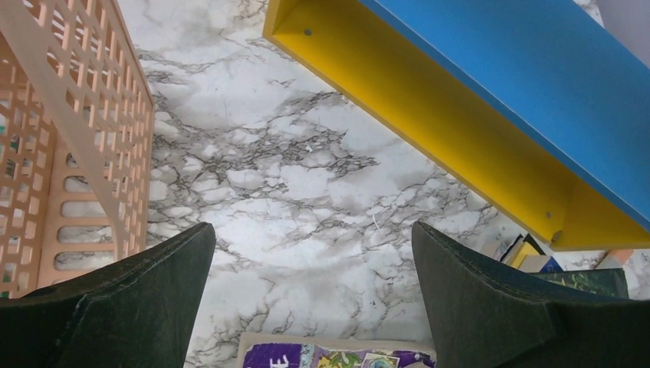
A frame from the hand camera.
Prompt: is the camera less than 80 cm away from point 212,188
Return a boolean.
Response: True

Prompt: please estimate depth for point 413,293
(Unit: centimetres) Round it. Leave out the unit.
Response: 40

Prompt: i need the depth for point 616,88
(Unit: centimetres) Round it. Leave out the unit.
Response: 38

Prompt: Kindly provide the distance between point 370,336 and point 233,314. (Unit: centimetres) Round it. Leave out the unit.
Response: 15

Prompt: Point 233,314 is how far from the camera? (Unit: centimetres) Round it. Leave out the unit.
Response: 33

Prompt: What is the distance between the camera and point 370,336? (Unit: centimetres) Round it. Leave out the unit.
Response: 37

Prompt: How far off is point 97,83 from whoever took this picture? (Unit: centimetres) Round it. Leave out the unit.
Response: 19

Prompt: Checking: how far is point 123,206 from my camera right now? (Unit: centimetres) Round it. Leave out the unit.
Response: 25

